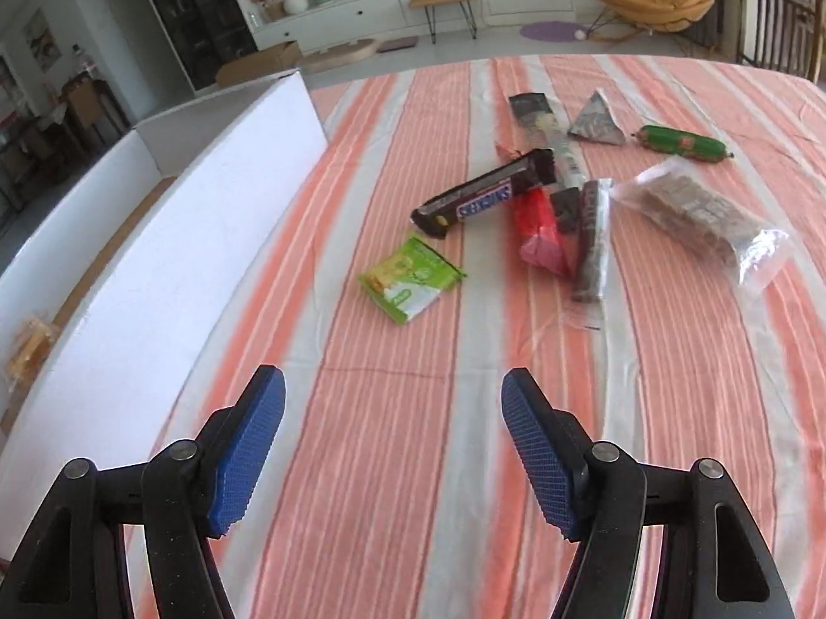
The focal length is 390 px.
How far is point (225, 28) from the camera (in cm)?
264.1
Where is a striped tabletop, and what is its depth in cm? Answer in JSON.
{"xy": [395, 453], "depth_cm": 19.1}
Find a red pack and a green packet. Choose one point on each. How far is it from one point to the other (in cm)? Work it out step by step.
Red pack: at (544, 238), depth ≈ 23.9 cm
Green packet: at (411, 279), depth ≈ 25.8 cm
Offset in the image plane ≈ 9.0 cm
Depth offset = 25.8 − 23.9 = 1.9 cm
Distance = √(offset in the image plane² + depth offset²) = √(9.0² + 1.9²) = 9.2 cm
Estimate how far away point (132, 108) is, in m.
3.333
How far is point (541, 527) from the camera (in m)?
0.145
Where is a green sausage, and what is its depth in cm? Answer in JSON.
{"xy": [683, 143], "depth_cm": 27.6}
